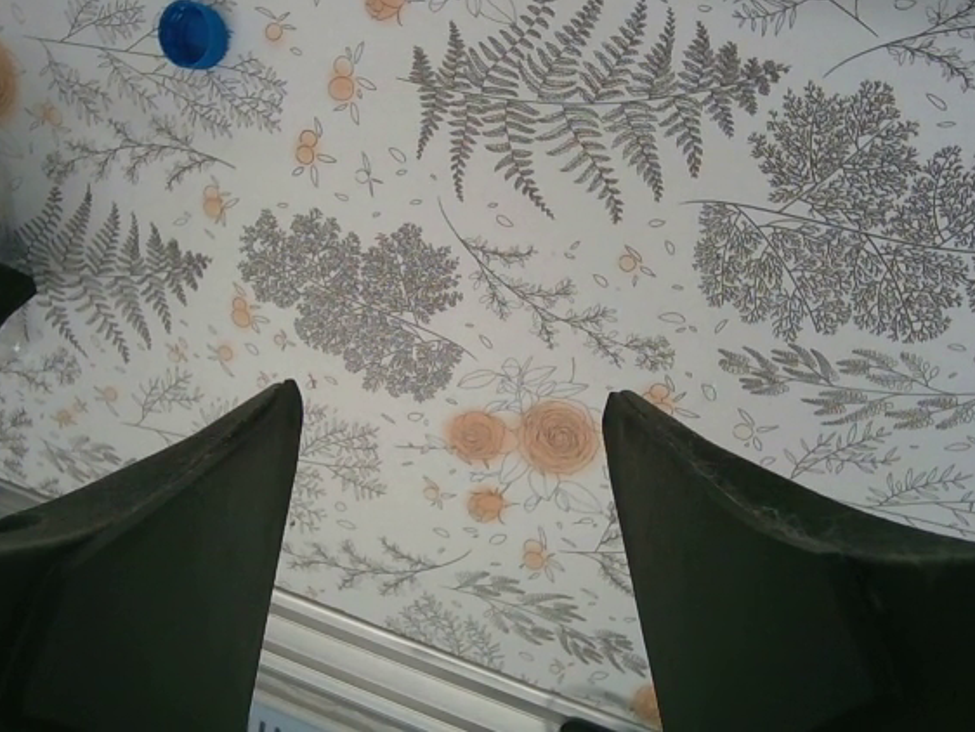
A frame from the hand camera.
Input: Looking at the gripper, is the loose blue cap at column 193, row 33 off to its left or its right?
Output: left
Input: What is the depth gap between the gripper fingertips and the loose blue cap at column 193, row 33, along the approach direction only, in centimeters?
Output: about 23 cm
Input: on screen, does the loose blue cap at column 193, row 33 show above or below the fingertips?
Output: above
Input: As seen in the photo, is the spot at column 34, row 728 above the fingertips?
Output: no
